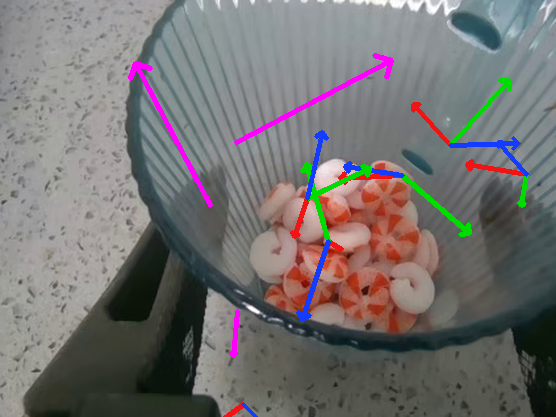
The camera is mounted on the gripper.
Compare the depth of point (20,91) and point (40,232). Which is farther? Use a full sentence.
Of the pair point (20,91) and point (40,232), the one farther out is point (20,91).
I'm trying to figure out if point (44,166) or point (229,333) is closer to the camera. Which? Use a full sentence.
Measured from the camera, the closer of point (44,166) and point (229,333) is point (229,333).
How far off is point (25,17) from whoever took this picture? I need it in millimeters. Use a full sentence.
From the lens, point (25,17) is about 241 millimetres away.
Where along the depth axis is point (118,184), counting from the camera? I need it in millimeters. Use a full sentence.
From the look of it, point (118,184) is 192 millimetres from the camera.
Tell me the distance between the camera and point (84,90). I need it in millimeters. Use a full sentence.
The photo places point (84,90) at a depth of 217 millimetres.
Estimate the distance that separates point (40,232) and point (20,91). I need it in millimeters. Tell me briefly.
Straight-line distance, point (40,232) to point (20,91): 80 millimetres.
